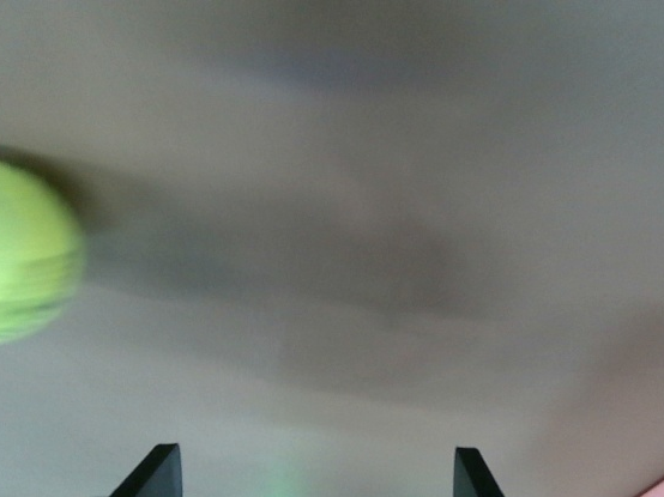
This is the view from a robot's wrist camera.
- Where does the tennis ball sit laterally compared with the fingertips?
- 10.8 centimetres left or so.
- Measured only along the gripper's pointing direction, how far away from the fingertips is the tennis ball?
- The tennis ball: 1.3 centimetres.
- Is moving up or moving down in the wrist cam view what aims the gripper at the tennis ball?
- It has to go up to point at the tennis ball.
